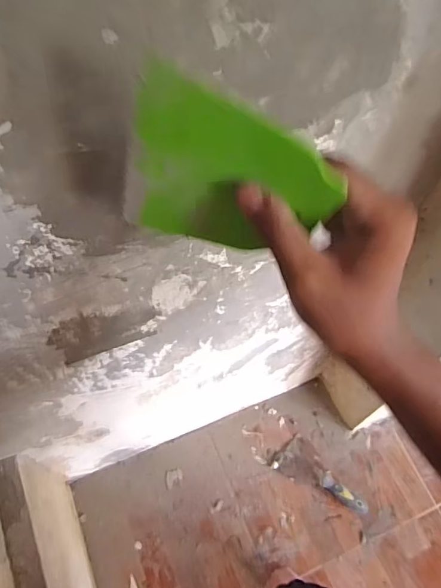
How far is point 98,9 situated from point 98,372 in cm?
44.9

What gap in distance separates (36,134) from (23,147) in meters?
0.01

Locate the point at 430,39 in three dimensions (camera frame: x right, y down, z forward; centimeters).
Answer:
(15.1, -18.3, 33.8)

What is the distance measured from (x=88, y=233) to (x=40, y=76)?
0.453 ft

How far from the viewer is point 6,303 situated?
401mm

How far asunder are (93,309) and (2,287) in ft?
0.34

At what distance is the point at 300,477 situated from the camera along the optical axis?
105.6 cm

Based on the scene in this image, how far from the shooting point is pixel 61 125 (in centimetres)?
27.9

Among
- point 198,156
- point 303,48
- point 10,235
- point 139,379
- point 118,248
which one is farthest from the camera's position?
point 139,379

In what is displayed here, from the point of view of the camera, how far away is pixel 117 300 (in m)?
0.47

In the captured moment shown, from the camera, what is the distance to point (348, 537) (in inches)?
39.68

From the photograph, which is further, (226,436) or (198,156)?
(226,436)

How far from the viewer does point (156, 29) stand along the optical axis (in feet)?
0.82

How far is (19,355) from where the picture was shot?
0.49m

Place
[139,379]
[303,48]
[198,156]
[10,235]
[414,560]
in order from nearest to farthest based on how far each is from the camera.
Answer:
[198,156] → [303,48] → [10,235] → [139,379] → [414,560]

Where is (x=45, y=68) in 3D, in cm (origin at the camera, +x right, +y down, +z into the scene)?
(-9.1, -11.8, 24.6)

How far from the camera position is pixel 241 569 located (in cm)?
97.4

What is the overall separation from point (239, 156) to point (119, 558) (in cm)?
99.2

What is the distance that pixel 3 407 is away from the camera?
0.57 meters

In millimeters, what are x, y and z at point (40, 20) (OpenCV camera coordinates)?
(-86, -131, 225)

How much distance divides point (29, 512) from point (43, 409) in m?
0.20

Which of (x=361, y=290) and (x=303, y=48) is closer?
(x=361, y=290)

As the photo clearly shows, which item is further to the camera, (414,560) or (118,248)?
(414,560)
